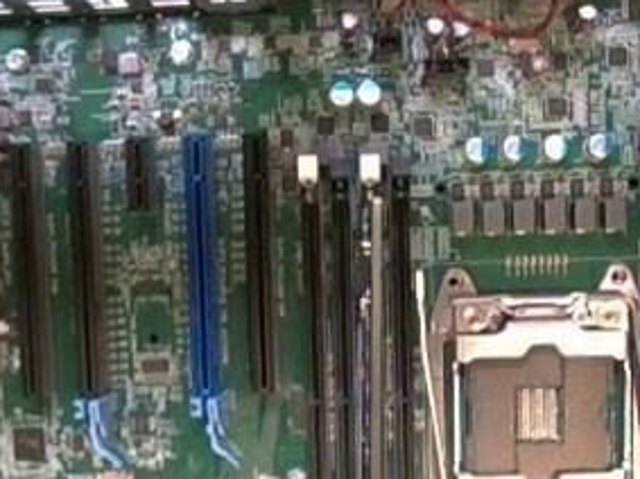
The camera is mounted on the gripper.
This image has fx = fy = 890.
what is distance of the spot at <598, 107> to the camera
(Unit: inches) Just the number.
12
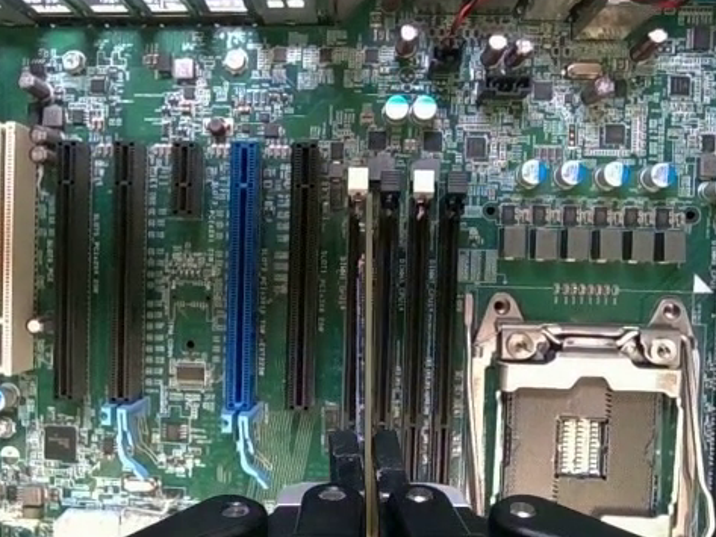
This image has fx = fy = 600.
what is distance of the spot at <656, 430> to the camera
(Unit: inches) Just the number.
8
